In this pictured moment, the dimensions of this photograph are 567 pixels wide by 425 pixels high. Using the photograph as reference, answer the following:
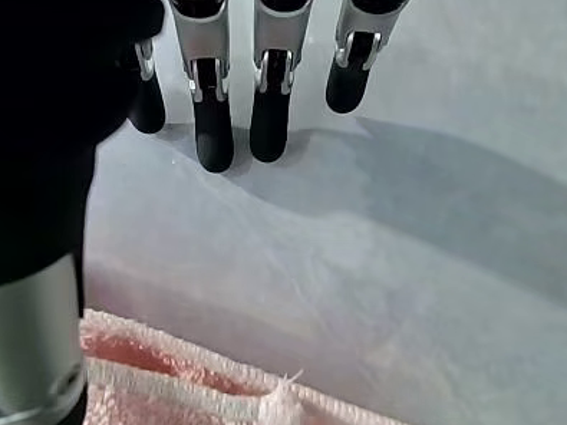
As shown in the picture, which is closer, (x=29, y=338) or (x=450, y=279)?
(x=29, y=338)

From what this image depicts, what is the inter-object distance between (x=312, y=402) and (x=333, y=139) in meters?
0.115

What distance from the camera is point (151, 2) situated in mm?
63

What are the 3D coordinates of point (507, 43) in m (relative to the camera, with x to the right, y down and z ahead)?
(0.096, -0.073, 0.207)

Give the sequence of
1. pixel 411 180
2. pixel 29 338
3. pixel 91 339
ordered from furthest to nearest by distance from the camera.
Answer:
pixel 411 180
pixel 91 339
pixel 29 338

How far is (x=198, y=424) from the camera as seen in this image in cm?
16.2

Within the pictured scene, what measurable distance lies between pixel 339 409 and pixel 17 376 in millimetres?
140

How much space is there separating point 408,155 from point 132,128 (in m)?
0.130

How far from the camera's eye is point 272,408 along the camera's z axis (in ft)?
0.563

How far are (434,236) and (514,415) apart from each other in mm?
121

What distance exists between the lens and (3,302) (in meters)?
0.060

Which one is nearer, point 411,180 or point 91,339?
point 91,339

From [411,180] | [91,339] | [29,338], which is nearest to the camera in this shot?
[29,338]

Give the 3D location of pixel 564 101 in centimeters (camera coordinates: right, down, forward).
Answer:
(12.5, -5.0, 21.7)

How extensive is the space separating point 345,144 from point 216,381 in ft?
0.393

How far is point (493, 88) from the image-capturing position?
21.3cm

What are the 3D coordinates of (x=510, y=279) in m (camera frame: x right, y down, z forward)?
(0.115, 0.034, 0.247)

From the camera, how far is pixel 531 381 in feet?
0.870

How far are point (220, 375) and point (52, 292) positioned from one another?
11.9 centimetres

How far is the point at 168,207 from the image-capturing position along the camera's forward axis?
221mm

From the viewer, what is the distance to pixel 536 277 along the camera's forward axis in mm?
248

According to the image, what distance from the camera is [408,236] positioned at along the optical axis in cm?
23.5

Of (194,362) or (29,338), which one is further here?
(194,362)
